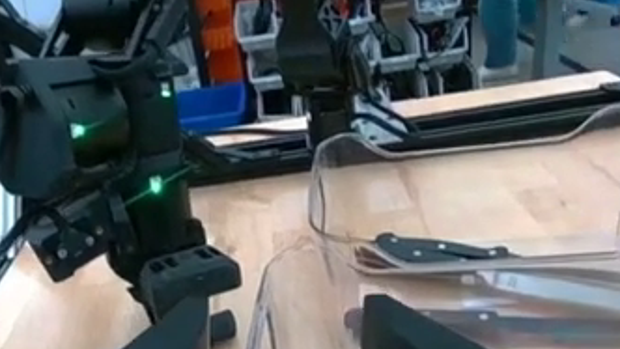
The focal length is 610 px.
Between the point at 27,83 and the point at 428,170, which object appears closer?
the point at 27,83

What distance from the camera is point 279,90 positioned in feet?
7.954

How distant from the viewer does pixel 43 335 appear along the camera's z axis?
19.09 inches

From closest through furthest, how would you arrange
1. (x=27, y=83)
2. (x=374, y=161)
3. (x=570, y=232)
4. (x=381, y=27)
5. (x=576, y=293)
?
1. (x=27, y=83)
2. (x=576, y=293)
3. (x=570, y=232)
4. (x=374, y=161)
5. (x=381, y=27)

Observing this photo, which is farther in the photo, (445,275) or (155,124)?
(445,275)

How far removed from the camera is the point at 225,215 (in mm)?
647

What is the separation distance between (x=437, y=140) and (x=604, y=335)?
331mm

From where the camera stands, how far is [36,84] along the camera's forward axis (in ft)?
1.064

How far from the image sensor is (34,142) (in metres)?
0.327

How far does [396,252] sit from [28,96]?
33.3cm

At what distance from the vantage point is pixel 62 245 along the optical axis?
0.362 meters

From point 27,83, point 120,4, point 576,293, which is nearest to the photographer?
point 27,83

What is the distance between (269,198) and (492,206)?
230 mm

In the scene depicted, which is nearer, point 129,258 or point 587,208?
point 129,258

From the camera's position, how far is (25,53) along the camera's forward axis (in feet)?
2.093

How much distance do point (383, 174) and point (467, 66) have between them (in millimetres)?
1979

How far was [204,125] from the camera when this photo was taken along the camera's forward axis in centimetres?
241.6

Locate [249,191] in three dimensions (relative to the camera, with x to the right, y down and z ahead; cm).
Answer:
(-7.3, 2.0, 69.1)

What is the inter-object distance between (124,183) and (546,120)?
1.727ft

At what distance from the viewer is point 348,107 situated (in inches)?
27.49

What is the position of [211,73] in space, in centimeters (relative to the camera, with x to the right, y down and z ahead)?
(-48.3, -48.6, 288.1)

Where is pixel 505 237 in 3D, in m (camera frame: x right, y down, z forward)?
(0.168, 0.057, 0.546)

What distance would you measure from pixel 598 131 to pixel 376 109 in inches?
9.66
